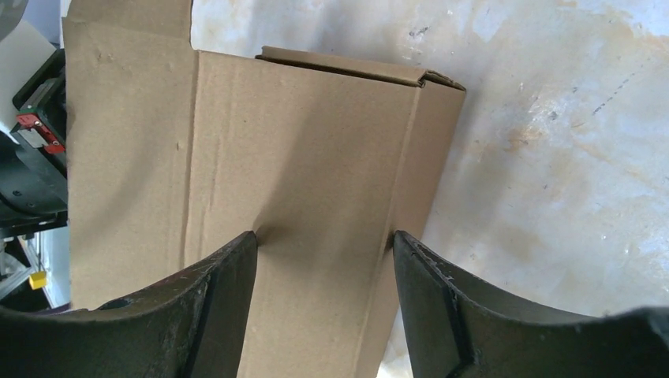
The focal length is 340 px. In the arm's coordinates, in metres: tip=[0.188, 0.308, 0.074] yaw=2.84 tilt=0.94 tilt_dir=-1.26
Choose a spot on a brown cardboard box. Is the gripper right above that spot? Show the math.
Brown cardboard box: at (284, 145)
Spot straight below the gripper: (325, 238)
Error right in the picture ~ -0.010 m
Error up in the picture ~ 0.040 m
Picture right, in the arm's axes = (cos(yaw), sin(yaw)) = (cos(2.84), sin(2.84)) = (-0.955, 0.297)
Picture up, in the arm's axes = (-sin(yaw), cos(yaw)) = (-0.297, -0.955)
Move = error right * picture right + error up * picture up = -0.010 * (-0.955, 0.297) + 0.040 * (-0.297, -0.955) = (-0.002, -0.041) m
New position = tip + move = (0.188, 0.308) + (-0.002, -0.041) = (0.186, 0.267) m
Distance to move = sqrt((-0.002)**2 + (-0.041)**2) = 0.041 m
Lined up (within 0.02 m)? 0.041 >= 0.02, so no
